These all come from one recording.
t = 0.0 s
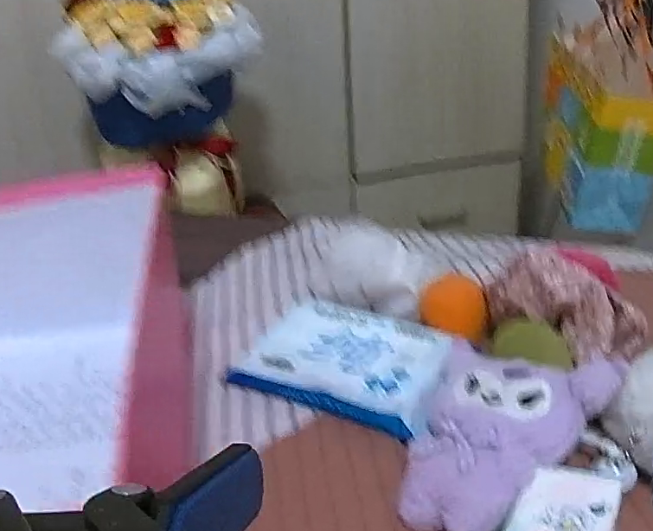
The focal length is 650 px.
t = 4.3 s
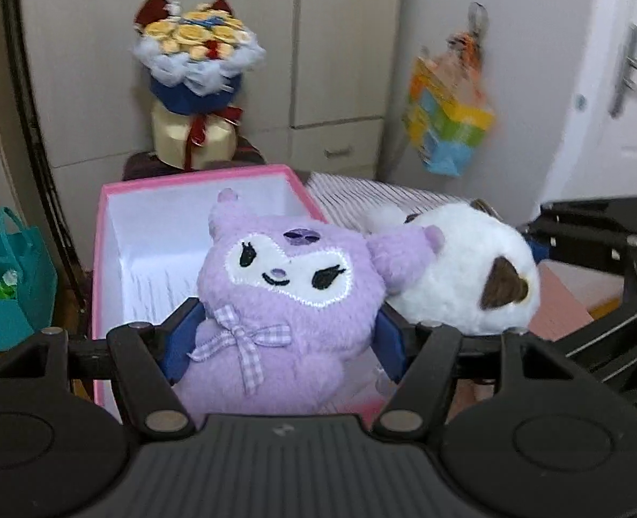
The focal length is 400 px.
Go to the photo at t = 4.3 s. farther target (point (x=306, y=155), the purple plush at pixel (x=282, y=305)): point (x=306, y=155)
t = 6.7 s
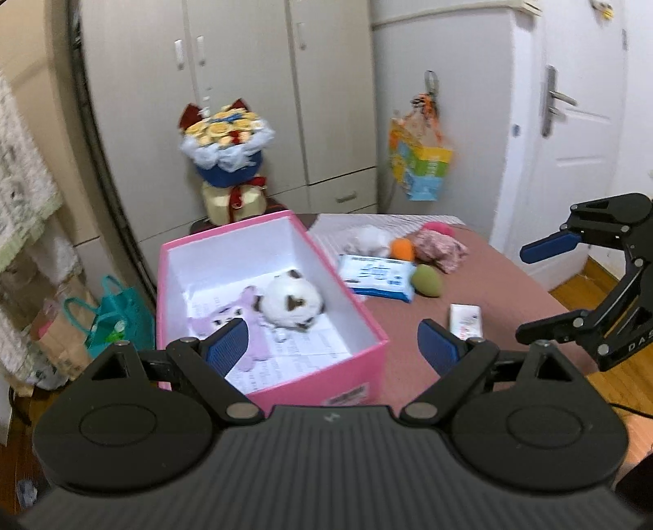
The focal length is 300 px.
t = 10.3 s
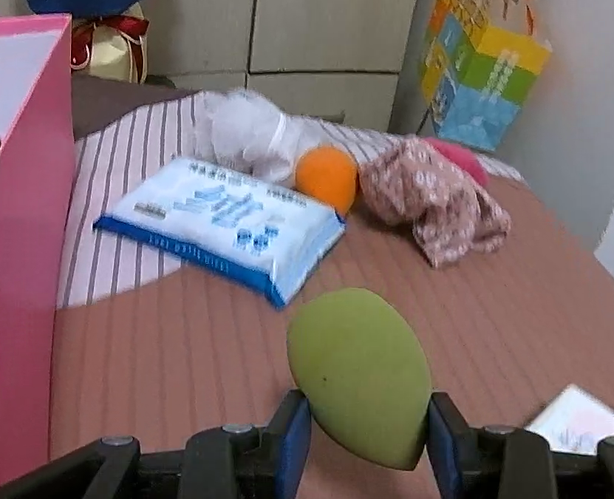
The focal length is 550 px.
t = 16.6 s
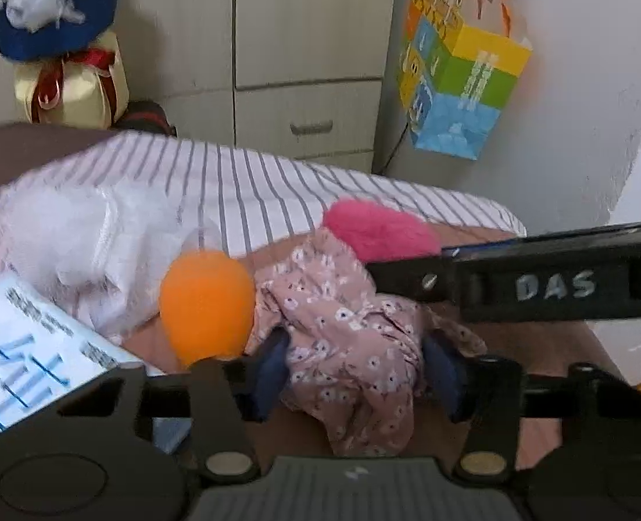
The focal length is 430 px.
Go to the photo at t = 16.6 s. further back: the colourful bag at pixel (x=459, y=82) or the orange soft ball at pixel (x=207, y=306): the colourful bag
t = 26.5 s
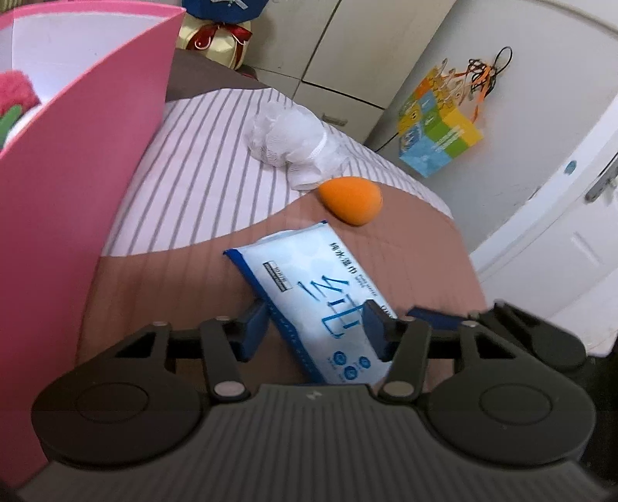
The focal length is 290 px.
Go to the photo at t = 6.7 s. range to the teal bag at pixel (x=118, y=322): 85.0 cm
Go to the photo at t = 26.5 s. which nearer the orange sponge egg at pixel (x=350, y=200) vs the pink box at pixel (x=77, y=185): the pink box
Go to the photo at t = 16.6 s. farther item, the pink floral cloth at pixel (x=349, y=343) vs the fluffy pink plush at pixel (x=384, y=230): the fluffy pink plush
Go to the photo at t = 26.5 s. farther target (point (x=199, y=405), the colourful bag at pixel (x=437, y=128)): the colourful bag at pixel (x=437, y=128)
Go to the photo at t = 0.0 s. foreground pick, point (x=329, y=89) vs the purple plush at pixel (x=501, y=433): the purple plush at pixel (x=501, y=433)
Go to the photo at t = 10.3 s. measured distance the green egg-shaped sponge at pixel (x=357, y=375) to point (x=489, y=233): 23.4 cm
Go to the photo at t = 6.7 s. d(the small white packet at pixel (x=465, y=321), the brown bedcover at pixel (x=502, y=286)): 13.6 cm
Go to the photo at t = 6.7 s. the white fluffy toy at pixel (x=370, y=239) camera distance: 49.2 cm
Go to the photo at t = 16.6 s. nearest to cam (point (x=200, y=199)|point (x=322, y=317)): point (x=322, y=317)
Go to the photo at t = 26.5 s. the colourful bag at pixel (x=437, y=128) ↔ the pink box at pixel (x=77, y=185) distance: 65.2 cm
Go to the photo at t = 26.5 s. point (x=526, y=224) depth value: 50.6 cm
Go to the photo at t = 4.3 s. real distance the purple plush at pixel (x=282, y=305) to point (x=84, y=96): 94.4 cm
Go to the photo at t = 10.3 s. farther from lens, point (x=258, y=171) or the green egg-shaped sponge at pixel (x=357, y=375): point (x=258, y=171)
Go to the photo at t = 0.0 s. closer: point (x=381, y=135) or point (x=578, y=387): point (x=578, y=387)
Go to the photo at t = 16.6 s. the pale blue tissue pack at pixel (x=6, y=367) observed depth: 13.1 cm
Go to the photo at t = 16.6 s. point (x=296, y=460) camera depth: 6.2 cm
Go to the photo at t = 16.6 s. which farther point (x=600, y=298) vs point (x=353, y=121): point (x=353, y=121)
